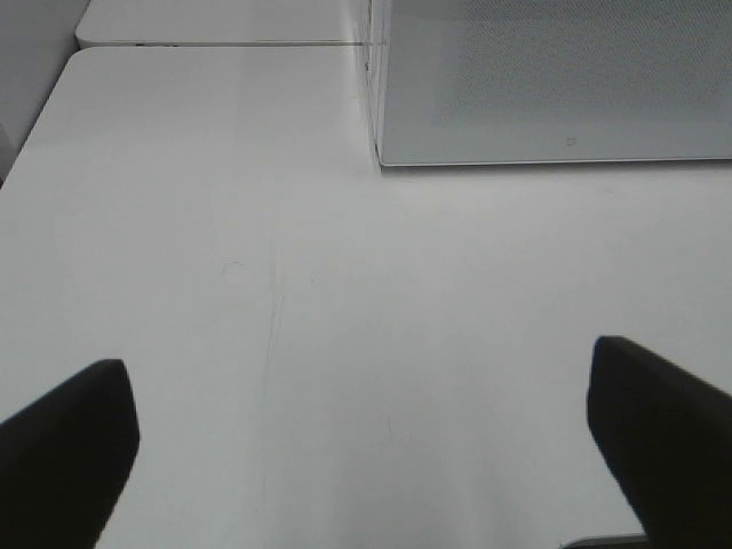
Say the move that gets the fingers lined up with the microwave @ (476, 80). A rough figure will do. -> 97 millimetres to the right, 37 millimetres up.
From the fingertips, how far forward (along the gripper axis) is the microwave? A rough figure will do. -> 380 millimetres.
